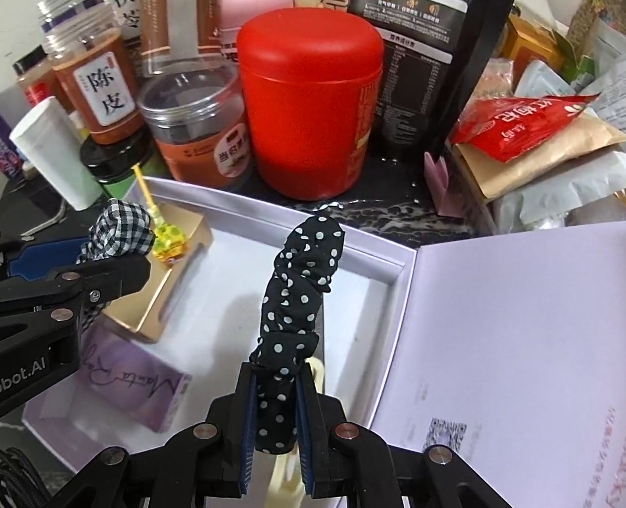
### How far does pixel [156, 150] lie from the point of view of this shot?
0.236 metres

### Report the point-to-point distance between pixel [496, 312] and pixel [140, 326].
0.209 metres

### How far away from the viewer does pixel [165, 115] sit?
0.186 metres

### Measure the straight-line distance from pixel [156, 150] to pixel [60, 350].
0.223 metres

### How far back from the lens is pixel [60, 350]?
0.061 metres

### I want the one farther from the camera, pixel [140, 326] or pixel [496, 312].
pixel [140, 326]

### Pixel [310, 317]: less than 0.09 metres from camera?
no

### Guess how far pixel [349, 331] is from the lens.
0.219 metres

